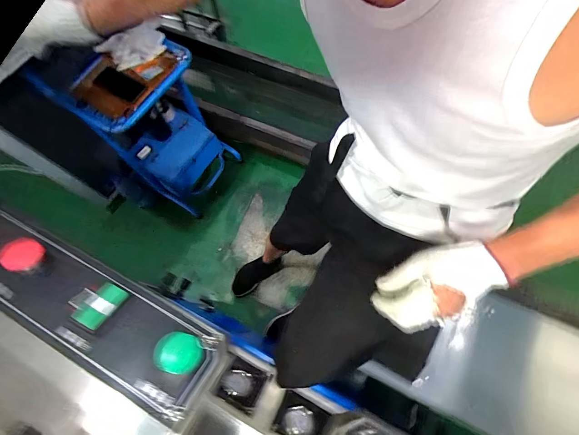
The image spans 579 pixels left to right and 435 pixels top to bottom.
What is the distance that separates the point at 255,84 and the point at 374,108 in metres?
1.401

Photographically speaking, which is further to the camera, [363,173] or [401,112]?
[363,173]

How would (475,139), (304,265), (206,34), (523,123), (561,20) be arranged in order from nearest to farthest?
(561,20)
(523,123)
(475,139)
(304,265)
(206,34)

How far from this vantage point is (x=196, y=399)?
11.81 inches

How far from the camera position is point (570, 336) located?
2.958 feet

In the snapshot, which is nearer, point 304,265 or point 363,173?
point 363,173

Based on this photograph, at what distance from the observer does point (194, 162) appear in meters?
1.380

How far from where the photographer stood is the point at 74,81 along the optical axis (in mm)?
797

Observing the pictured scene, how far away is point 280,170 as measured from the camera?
59.02 inches

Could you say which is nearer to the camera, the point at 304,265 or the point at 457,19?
the point at 457,19

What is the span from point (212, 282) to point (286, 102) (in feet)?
3.372

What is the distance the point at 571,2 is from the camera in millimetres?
132

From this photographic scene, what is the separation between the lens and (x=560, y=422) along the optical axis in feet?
2.672

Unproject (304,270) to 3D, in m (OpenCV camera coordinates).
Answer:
(0.071, 0.248, 1.321)

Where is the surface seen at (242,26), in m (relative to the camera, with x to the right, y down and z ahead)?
(-0.317, -1.300, 1.936)

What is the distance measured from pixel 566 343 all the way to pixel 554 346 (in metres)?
0.034

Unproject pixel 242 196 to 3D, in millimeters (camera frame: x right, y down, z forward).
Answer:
(-251, -112, 1505)

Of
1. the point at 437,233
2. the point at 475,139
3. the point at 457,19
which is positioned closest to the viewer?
the point at 457,19

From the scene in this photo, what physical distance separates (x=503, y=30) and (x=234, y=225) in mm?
1353

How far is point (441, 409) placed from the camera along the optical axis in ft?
1.668

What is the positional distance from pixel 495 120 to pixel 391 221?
289 mm

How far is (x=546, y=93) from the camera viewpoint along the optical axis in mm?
173

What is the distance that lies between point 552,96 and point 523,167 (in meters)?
0.173
